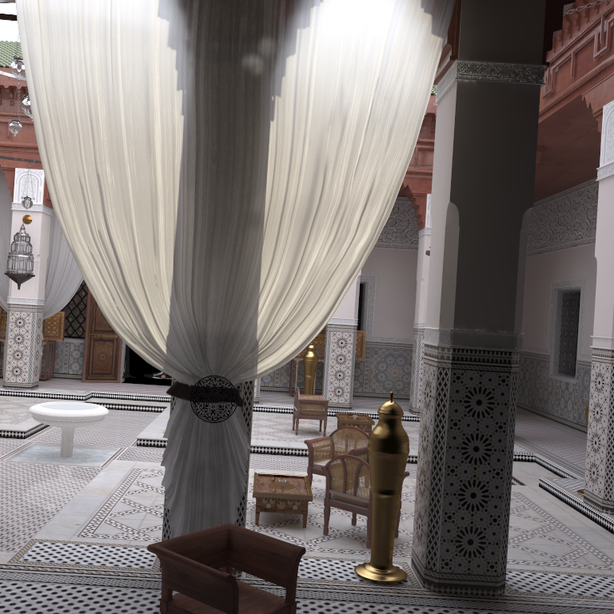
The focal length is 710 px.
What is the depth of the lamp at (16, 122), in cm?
438.6
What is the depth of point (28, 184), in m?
5.124
